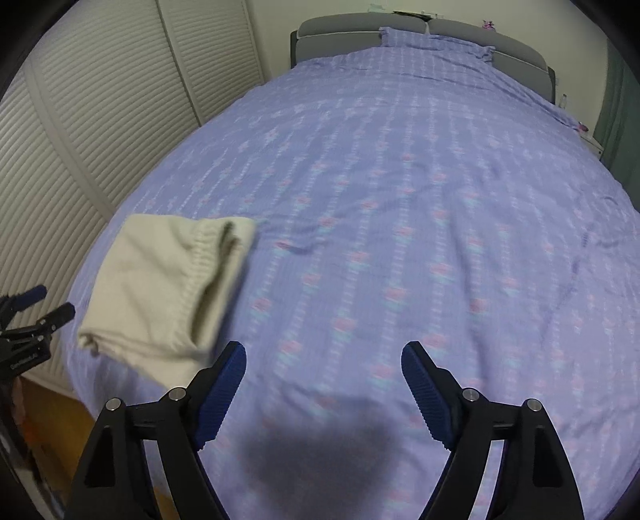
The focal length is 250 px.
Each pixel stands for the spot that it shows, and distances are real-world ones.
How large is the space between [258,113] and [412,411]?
838 mm

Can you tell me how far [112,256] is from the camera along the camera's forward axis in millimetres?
325

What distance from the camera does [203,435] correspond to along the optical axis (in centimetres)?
6.1

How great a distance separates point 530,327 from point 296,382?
28.3 centimetres

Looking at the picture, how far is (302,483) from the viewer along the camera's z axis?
17.3cm

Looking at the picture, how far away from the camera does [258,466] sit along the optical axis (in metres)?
0.19

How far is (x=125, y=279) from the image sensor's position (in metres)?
0.30

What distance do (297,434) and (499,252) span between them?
0.32m

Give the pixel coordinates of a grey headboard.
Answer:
(340, 36)

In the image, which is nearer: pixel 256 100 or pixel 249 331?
pixel 249 331

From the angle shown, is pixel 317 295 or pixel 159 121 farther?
pixel 159 121

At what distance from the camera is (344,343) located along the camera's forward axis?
242 millimetres

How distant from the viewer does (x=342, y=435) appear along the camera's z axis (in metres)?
0.20

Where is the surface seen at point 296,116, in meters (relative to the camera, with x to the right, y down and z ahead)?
(-0.073, -0.430, 0.568)

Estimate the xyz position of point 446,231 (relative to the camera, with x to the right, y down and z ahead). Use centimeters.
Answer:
(16.6, -5.8, 29.8)

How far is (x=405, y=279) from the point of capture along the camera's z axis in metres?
0.27

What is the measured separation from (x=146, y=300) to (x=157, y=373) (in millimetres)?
103

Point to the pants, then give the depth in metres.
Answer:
[168, 280], 0.270 metres

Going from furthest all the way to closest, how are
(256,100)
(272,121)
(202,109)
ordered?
(202,109) > (256,100) > (272,121)
